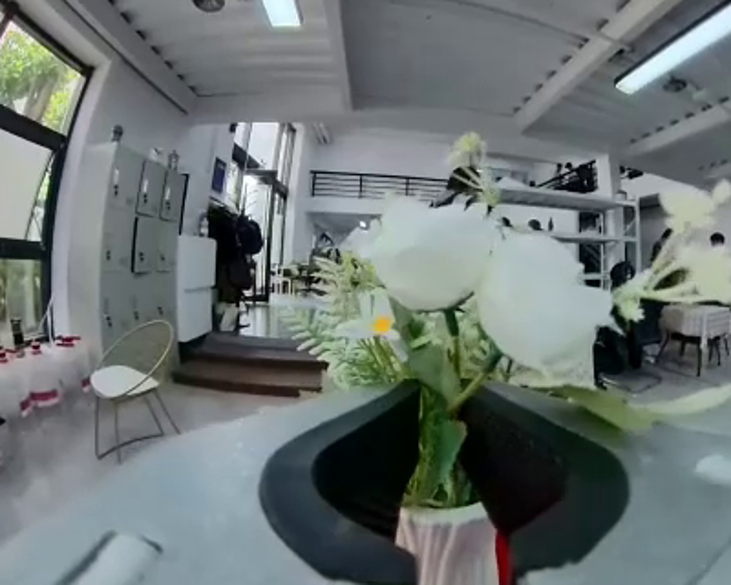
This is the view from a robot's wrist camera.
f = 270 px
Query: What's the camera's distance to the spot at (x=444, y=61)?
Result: About 182.4 centimetres.
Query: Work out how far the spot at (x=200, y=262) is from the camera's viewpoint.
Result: 277.4 centimetres or so.
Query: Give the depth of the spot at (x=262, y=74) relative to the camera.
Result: Estimated at 230.7 centimetres.
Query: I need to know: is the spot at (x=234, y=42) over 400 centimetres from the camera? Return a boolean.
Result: false
